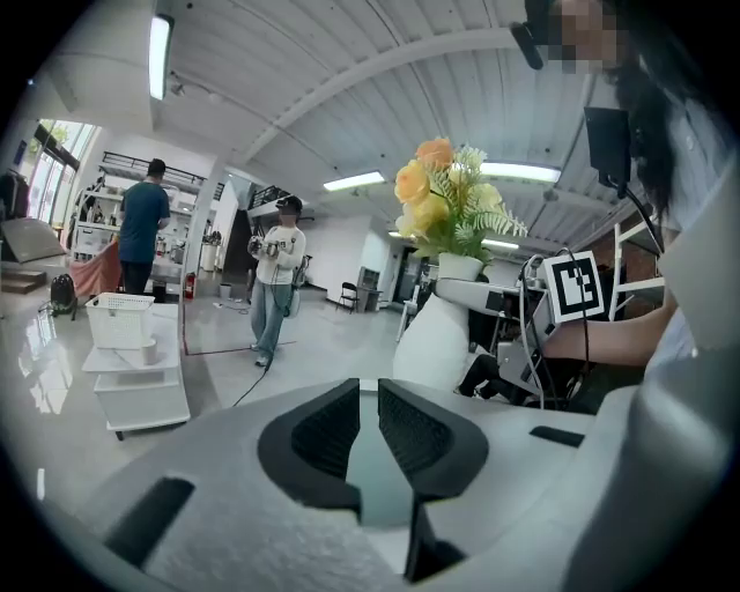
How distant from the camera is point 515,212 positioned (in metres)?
2.558

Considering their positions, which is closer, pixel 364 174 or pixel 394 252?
pixel 364 174

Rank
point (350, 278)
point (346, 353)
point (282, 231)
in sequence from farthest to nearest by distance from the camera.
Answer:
point (350, 278)
point (346, 353)
point (282, 231)

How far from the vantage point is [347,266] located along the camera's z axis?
494.9cm

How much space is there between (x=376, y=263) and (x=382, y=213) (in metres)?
1.410

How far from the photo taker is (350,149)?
7.256 feet

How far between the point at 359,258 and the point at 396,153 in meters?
2.920

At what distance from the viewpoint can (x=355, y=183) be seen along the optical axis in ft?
8.240

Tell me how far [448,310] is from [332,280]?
5.193 metres

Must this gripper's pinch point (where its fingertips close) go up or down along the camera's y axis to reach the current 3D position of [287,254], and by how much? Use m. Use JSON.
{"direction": "up", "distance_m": 0.393}

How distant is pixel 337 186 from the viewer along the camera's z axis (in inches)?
107.11

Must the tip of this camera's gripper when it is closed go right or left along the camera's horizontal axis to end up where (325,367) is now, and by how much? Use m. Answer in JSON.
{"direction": "left", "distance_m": 0.484}

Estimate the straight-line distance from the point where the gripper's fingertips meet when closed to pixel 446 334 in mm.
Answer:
122

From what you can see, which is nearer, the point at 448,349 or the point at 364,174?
the point at 448,349

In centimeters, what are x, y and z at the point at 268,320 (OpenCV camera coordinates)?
(-93.2, 22.7, 146.2)

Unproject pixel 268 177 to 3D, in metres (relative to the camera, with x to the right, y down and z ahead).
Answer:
(-2.219, -2.598, 3.063)

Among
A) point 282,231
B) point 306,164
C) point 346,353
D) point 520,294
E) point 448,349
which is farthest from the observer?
point 306,164

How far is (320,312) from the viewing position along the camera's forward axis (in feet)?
12.541

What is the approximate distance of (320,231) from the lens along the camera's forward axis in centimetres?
540.9

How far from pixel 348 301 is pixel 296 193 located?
10.225ft

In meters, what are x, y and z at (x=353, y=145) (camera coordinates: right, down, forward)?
(-0.255, -2.234, 2.097)

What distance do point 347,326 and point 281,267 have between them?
7.003ft

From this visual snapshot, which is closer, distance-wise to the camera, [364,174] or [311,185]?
[364,174]

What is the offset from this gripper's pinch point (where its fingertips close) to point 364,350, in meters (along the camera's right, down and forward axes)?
(-0.089, 0.722, 2.286)

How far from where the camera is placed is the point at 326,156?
245.2cm

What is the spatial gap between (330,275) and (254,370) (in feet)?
13.607

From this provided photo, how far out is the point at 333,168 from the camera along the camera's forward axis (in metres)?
2.760
